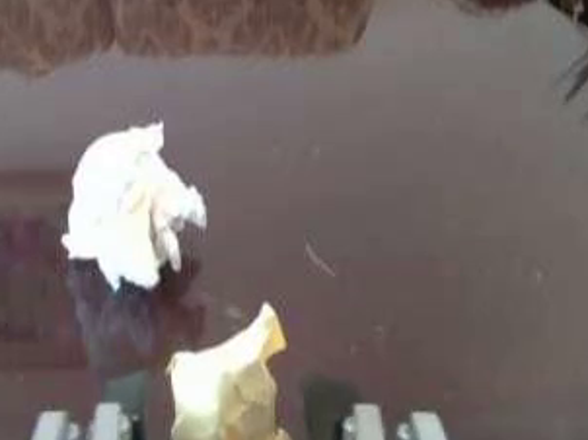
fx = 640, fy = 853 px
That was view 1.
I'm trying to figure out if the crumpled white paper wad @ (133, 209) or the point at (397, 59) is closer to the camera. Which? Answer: crumpled white paper wad @ (133, 209)
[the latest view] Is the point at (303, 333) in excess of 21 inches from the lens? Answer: No
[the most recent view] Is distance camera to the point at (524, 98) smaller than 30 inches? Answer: Yes
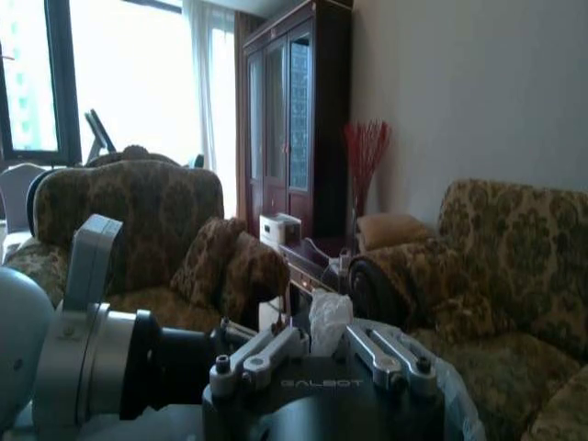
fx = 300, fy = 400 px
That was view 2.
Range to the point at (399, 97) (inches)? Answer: 93.4
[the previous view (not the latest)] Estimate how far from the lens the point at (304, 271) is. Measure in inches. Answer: 13.6
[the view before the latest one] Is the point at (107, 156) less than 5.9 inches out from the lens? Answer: No
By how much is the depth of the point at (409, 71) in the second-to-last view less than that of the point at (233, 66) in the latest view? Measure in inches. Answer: 129.1
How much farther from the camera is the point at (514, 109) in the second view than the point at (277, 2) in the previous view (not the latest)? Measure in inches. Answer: 40.9
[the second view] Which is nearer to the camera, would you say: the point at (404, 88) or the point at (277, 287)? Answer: point at (277, 287)
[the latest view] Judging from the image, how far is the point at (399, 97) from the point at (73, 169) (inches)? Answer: 87.8
